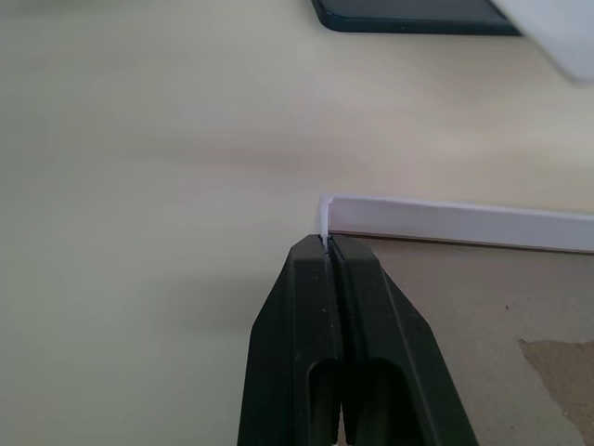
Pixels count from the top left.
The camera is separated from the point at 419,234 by 119 mm.
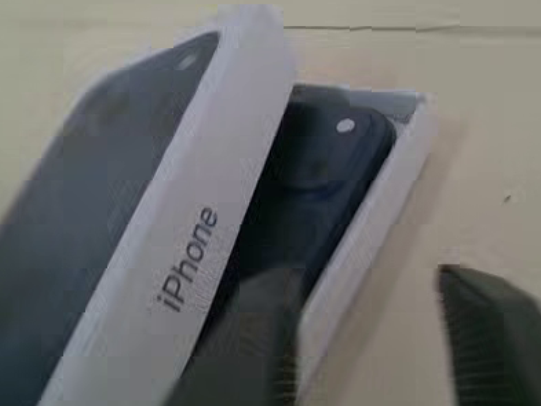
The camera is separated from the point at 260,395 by 61 mm.
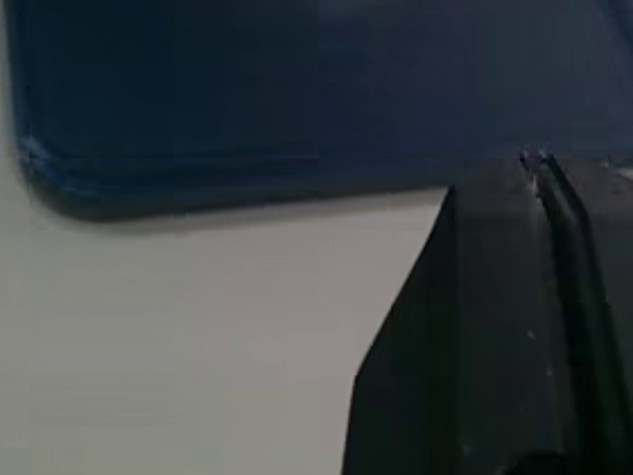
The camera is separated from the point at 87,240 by 149 mm.
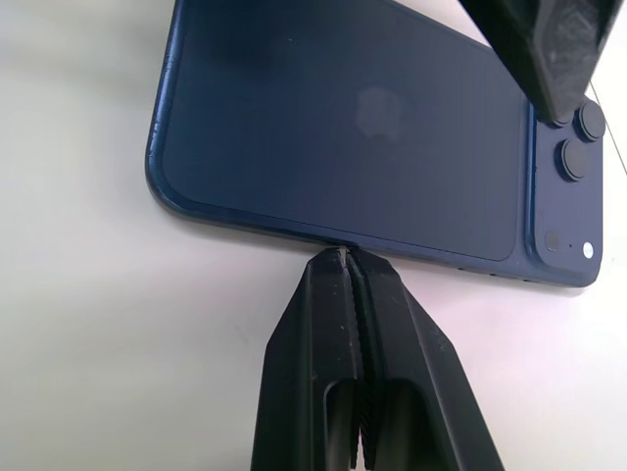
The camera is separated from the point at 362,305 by 67 mm.
